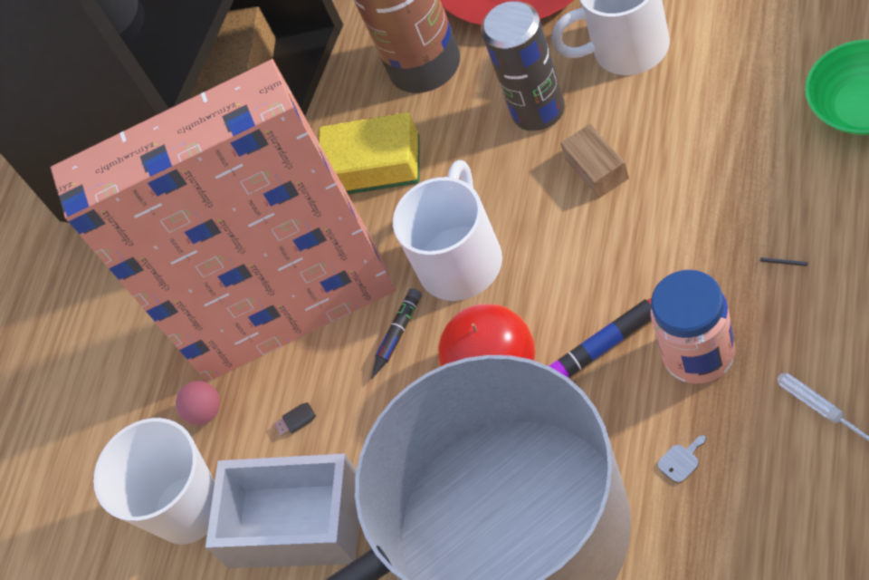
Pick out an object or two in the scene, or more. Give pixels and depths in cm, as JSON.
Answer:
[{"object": "marker", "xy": [604, 339], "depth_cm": 126.0}]

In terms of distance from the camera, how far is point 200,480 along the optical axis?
123.1 centimetres

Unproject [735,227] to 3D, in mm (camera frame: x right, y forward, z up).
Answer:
(265, 1303, 55)

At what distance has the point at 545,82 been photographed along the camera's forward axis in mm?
1356

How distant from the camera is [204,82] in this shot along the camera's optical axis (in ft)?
4.818

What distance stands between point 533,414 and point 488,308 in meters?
0.097

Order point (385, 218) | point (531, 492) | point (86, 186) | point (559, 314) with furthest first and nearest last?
point (385, 218) → point (559, 314) → point (531, 492) → point (86, 186)

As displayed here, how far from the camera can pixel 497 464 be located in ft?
4.076

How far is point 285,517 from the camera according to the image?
4.168 ft

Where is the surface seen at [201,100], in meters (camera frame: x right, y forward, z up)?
(-0.182, 1.156, 0.148)

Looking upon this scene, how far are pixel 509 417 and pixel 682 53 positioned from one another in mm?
411

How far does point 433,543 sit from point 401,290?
0.253 metres

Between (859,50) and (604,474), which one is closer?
(604,474)

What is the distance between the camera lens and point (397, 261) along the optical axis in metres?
1.379

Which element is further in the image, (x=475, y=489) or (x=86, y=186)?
(x=475, y=489)

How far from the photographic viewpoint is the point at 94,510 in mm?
1328

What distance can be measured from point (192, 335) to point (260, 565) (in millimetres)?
210

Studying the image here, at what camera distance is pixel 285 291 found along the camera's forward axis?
1.302 m
